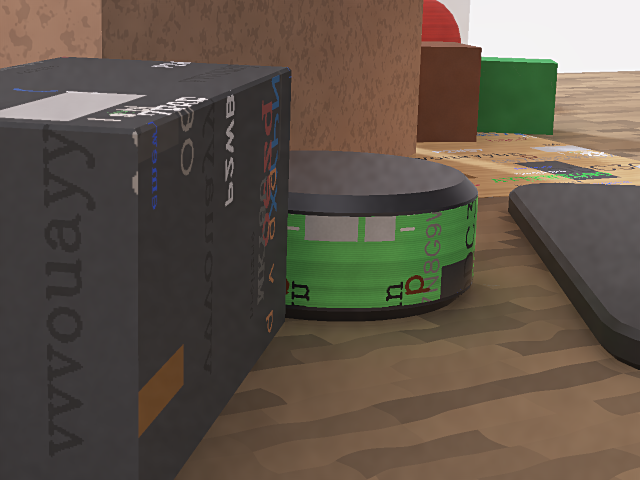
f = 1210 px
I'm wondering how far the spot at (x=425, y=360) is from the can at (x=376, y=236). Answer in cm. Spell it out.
Four centimetres
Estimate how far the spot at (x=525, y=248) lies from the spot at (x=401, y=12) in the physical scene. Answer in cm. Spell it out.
Twenty centimetres
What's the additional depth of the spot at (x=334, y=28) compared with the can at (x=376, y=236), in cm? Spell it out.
Eighteen centimetres
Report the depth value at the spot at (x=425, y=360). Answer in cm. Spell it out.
Thirty centimetres
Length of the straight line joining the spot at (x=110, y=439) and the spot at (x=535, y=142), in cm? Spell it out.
Fifty-one centimetres
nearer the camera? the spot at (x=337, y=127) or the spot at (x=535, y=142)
The spot at (x=337, y=127)
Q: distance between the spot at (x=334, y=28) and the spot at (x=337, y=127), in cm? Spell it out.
Four centimetres
